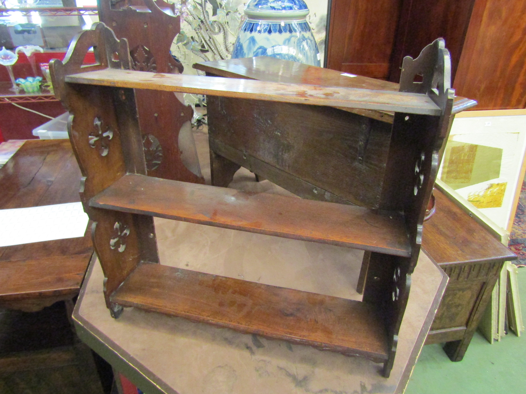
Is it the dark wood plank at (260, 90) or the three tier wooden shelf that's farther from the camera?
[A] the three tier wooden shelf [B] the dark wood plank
A
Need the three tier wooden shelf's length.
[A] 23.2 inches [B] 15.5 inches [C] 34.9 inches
A
